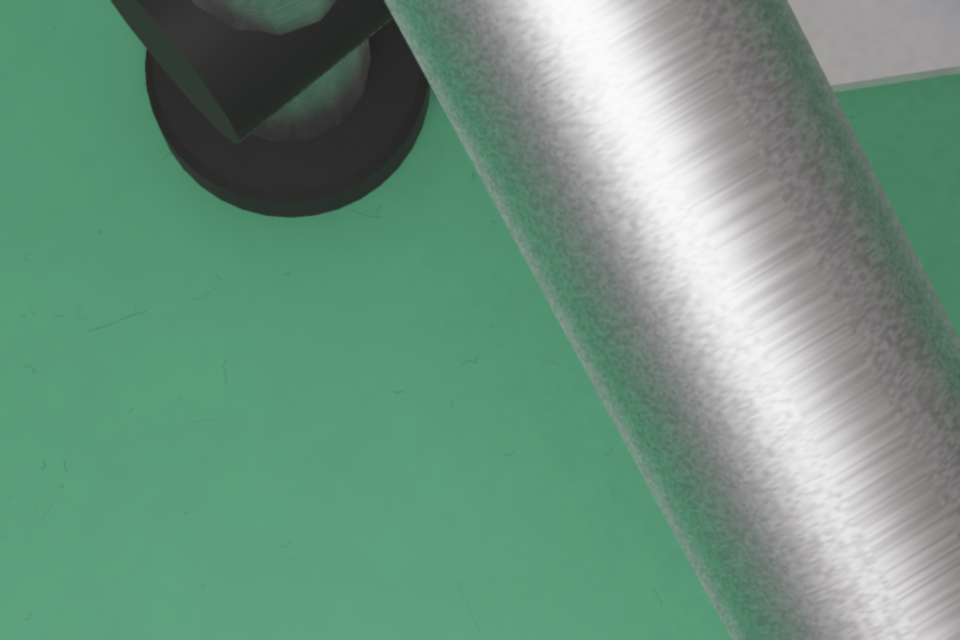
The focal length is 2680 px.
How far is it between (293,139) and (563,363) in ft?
0.485

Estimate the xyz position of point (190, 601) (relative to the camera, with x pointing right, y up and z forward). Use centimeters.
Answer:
(-12.0, -11.7, 111.2)

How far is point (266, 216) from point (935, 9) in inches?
11.83

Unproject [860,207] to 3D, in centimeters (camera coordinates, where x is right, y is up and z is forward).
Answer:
(7.3, 2.2, 51.5)

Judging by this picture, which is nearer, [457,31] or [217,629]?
[457,31]

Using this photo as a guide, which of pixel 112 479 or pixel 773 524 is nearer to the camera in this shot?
pixel 773 524

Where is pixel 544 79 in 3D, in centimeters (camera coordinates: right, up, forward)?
(1.2, 4.5, 49.7)

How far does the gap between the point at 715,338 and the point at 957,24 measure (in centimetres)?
67.4

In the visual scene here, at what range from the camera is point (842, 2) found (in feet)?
3.774

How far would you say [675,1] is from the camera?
1.620 feet

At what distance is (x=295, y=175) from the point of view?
3.647 feet

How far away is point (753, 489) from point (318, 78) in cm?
52.2

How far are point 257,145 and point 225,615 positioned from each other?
0.196 meters

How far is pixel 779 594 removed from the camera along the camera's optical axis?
1.723ft

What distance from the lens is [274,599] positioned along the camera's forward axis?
111.3 cm

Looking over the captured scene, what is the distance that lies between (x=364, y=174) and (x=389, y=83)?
0.131 feet

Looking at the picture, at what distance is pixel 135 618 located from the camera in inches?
43.74

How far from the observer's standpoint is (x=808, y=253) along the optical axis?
1.657ft

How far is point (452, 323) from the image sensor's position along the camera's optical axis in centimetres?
113.5

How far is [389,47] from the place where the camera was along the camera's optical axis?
112.2 centimetres

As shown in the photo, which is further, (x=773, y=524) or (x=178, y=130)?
(x=178, y=130)
